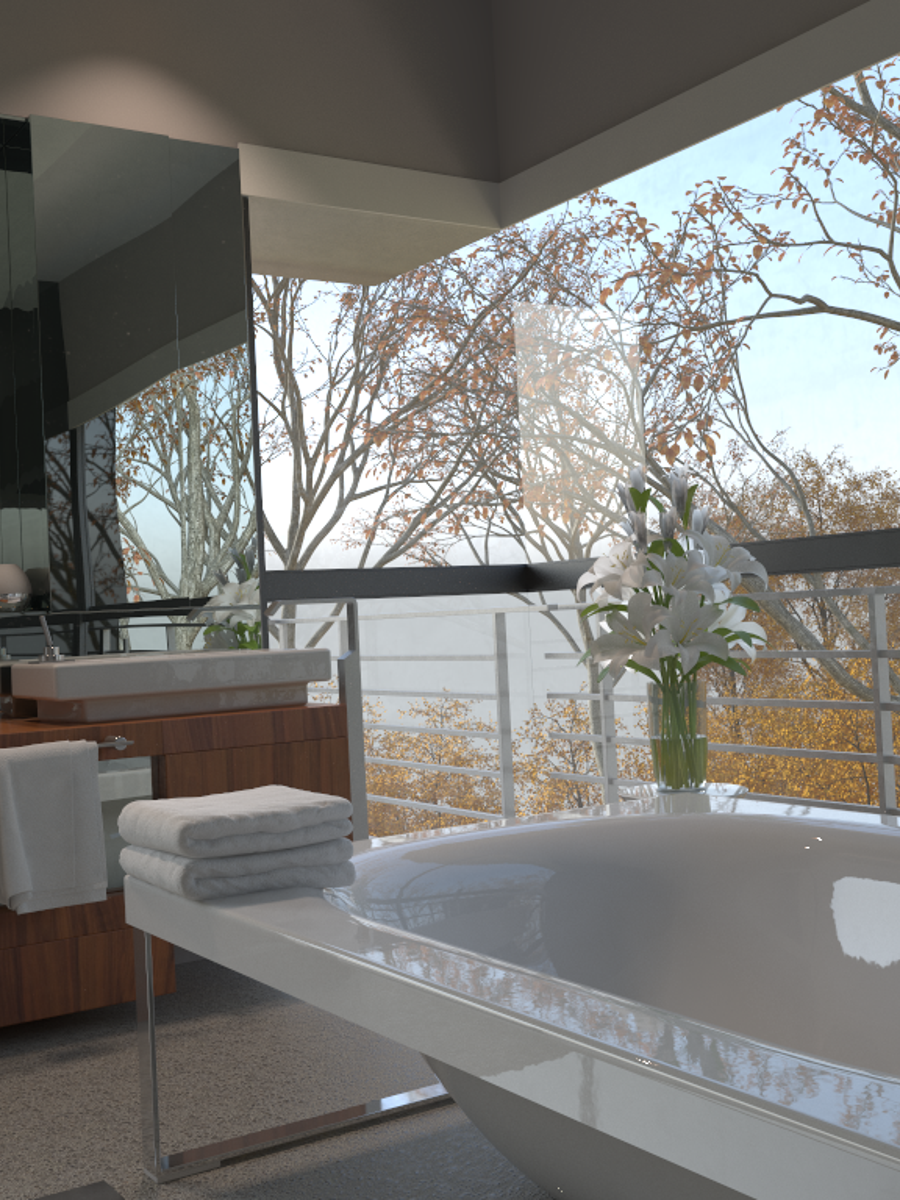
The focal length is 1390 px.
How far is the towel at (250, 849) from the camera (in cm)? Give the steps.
Edge pixels: (119, 855), (351, 832)
Real size ≈ 38.9 cm
Size in pixels = √((351 − 119)² + (855 − 832)²) = 233 px
Distance from the camera = focal length × real size ÷ size in pixels = 1390 × 38.9 ÷ 233 = 232.1 cm
